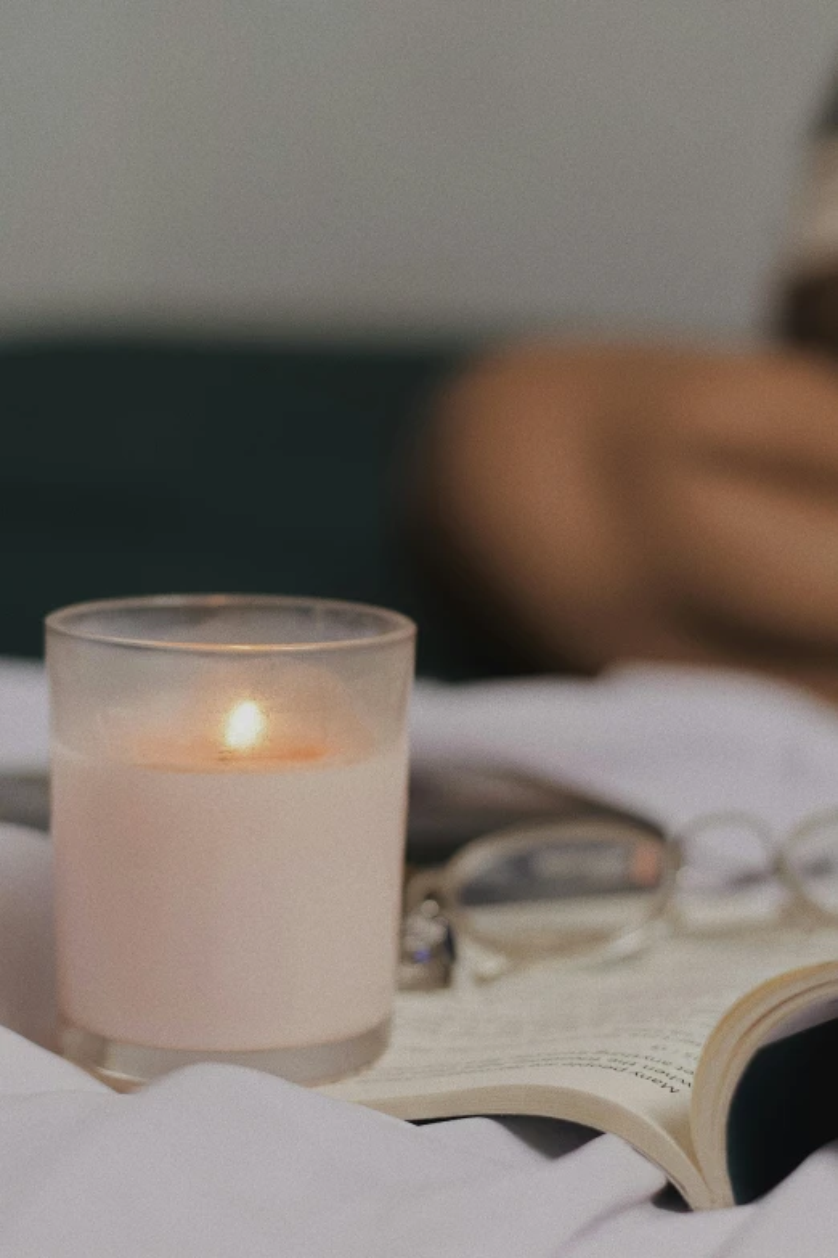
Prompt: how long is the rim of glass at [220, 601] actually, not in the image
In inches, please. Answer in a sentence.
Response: Based on the photo, the length of the rim of glass at [220, 601] is estimated at 3 inches.

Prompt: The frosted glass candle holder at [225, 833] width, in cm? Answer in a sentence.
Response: To grasp the frosted glass candle holder at [225, 833], the gripper must open about 7 centimeters.

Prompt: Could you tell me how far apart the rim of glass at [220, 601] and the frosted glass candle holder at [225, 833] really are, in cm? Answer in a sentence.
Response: Going straight from the rim of glass at [220, 601] to the frosted glass candle holder at [225, 833] covers 7 centimeters.

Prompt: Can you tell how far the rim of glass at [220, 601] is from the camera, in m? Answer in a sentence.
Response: Looking through the camera, the rim of glass at [220, 601] is about 0.49 meters away.

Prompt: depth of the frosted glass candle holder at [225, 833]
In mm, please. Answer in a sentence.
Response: The frosted glass candle holder at [225, 833] sits 438 millimeters from the camera.

